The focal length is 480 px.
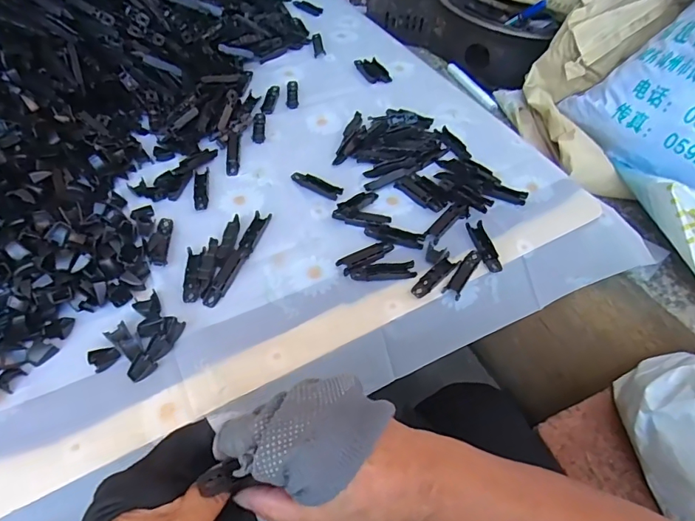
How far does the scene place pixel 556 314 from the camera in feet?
2.524

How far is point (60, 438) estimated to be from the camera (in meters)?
0.376

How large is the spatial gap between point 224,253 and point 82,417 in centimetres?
19.0

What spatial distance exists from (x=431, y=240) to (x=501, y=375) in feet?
1.776

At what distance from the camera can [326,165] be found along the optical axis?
0.587 m

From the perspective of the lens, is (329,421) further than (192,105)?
No

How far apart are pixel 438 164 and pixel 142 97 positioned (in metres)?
0.394

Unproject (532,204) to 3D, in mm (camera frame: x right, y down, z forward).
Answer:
(214, -65, 550)

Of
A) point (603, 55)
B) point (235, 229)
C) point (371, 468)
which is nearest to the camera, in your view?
point (371, 468)

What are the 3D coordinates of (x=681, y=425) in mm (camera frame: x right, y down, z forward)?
(328, 162, 468)

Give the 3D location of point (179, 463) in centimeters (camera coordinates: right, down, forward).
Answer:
(-10.0, 12.1, 28.4)

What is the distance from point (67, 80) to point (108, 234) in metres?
0.233

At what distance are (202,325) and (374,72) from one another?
469 mm

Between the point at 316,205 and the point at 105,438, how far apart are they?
30.4cm

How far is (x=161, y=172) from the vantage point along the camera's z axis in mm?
567

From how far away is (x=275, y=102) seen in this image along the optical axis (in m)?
0.660

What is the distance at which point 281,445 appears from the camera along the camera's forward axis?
264mm

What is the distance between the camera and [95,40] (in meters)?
0.606

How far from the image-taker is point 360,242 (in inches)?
20.01

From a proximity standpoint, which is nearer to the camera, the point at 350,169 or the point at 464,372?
the point at 350,169

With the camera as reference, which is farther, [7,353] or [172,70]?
[172,70]

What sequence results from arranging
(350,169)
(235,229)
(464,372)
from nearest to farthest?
(235,229) < (350,169) < (464,372)

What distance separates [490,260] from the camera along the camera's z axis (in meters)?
0.501
